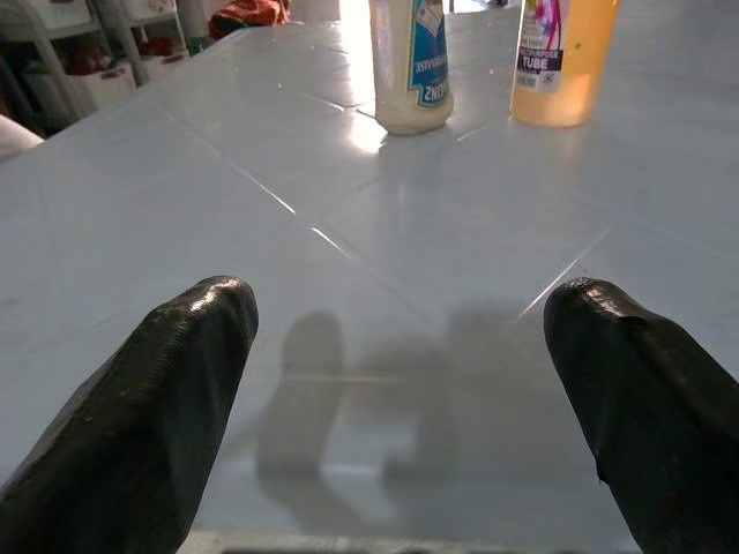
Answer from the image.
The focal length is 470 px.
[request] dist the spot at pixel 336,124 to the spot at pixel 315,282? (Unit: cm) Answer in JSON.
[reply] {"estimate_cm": 19.6}
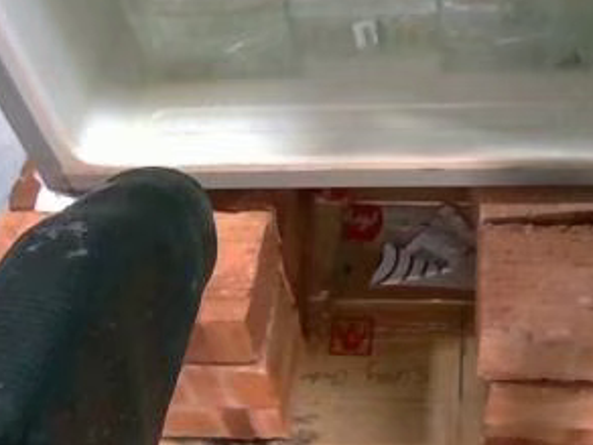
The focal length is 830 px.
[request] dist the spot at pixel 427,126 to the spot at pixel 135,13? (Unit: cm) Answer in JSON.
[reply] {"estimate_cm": 23.0}
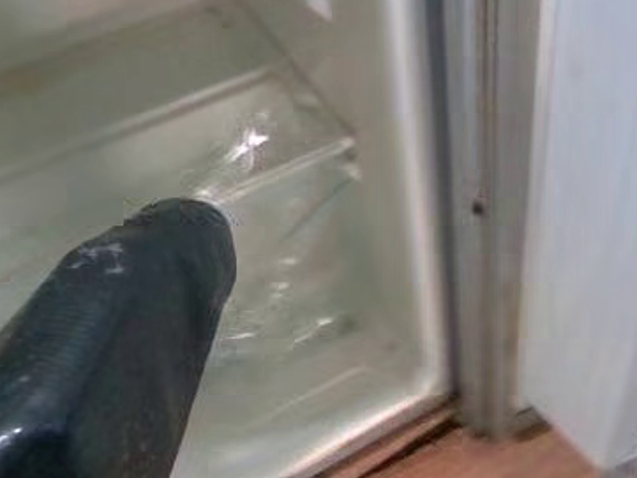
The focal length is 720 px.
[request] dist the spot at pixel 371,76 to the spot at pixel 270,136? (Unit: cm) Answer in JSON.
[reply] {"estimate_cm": 13.7}
